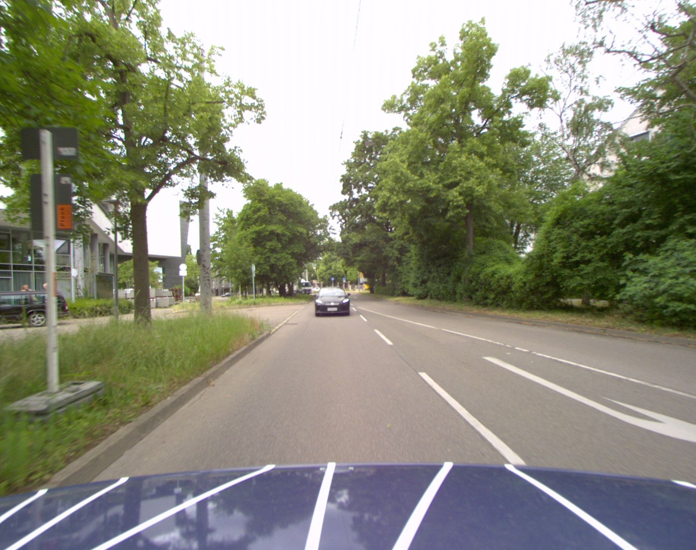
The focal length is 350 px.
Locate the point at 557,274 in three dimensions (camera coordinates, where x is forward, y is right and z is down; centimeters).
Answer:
(1262, 736, 2)

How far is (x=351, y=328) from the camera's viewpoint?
1326cm

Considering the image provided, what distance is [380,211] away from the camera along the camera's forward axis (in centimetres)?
1563

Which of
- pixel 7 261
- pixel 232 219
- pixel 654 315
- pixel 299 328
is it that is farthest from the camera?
pixel 232 219

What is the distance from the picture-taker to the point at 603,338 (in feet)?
32.5

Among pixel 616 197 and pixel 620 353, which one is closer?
pixel 620 353

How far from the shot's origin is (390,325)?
14016 millimetres

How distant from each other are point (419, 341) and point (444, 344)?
0.78 meters

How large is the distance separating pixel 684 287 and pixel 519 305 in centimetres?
714

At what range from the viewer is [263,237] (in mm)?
32821

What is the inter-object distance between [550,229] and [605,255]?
1970 mm

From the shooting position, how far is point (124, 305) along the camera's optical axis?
20.2 meters

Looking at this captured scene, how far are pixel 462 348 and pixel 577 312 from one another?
825 cm

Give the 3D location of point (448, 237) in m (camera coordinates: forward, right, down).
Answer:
(21.77, 6.12, -2.26)

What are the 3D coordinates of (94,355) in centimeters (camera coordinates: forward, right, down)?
(532, -409, 129)

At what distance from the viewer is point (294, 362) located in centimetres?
753

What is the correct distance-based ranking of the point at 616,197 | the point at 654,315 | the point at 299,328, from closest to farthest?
the point at 654,315
the point at 616,197
the point at 299,328

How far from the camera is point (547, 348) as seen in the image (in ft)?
29.4

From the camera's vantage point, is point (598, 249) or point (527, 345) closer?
point (527, 345)

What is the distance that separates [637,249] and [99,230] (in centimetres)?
3321

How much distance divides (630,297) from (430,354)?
6.28m

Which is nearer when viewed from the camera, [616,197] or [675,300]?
[675,300]

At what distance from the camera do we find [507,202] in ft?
62.5
